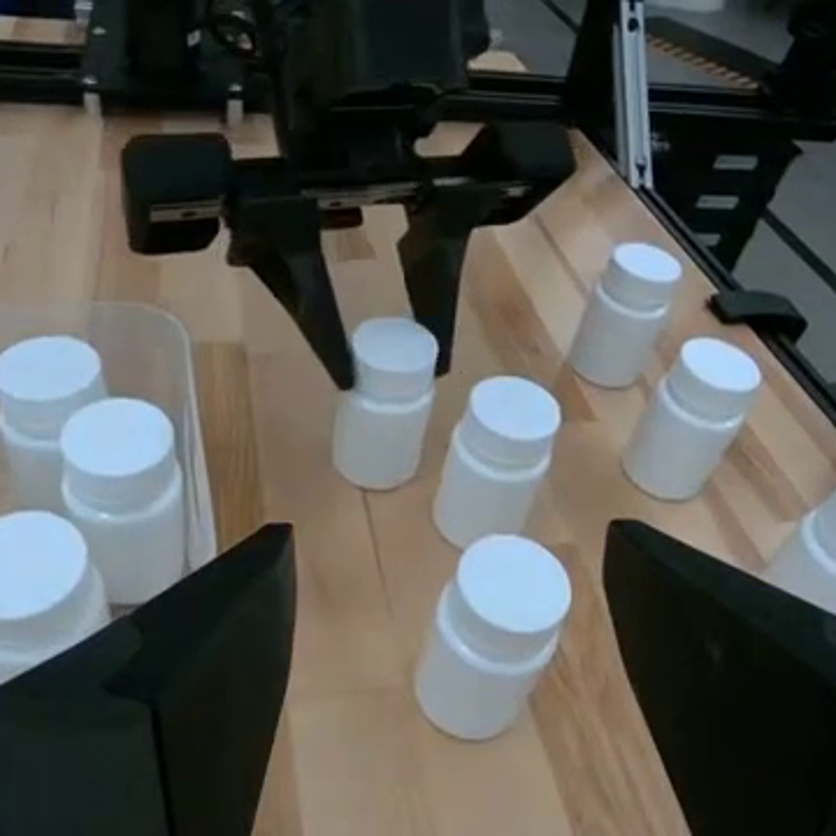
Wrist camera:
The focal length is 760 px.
To be in line with the bottle cap seen at x=47, y=368, the fingertips should slide 5.2in to the left.
The photo places the bottle cap seen at x=47, y=368 at a depth of 10.3in.
